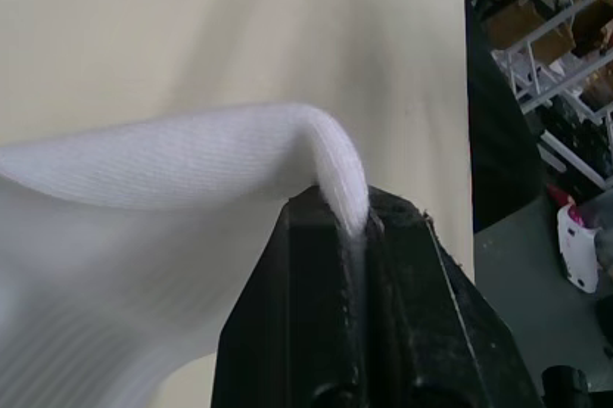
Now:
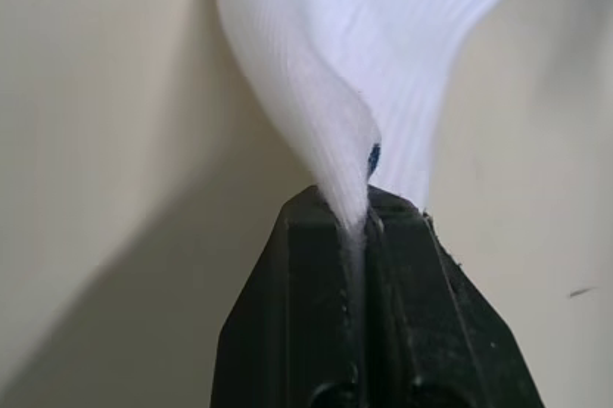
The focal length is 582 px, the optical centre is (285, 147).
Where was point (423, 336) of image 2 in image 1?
on the gripper
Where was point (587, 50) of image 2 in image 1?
hidden
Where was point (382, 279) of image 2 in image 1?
on the gripper
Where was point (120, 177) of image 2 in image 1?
out of view
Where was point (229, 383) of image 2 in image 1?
on the gripper
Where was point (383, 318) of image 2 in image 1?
on the gripper
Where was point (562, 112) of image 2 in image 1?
hidden
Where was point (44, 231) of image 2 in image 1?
out of view
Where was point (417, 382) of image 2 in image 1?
on the gripper
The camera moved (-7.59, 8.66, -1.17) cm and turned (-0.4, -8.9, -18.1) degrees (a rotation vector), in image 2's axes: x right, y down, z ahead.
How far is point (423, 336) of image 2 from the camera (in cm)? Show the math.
In image 1: it moves with the camera, so can't triangulate
Estimated depth ≈ 6.1 cm
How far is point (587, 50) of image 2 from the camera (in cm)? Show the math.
In image 1: hidden, so can't triangulate
Estimated depth ≈ 26.6 cm
